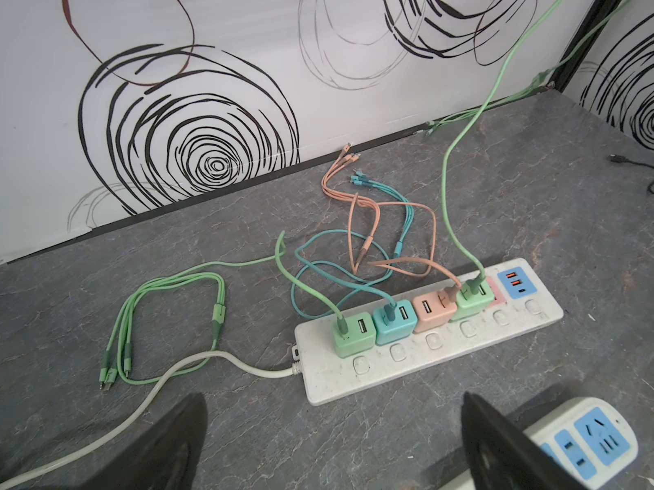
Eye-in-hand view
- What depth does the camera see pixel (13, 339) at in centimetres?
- 35.2 cm
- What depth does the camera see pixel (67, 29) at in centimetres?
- 31.1 cm
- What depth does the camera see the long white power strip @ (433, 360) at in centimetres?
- 28.4 cm
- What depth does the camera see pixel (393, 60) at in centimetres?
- 46.3 cm
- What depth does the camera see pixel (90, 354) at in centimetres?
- 33.7 cm
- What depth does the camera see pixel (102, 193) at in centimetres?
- 44.4 cm
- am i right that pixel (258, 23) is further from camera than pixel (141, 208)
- No
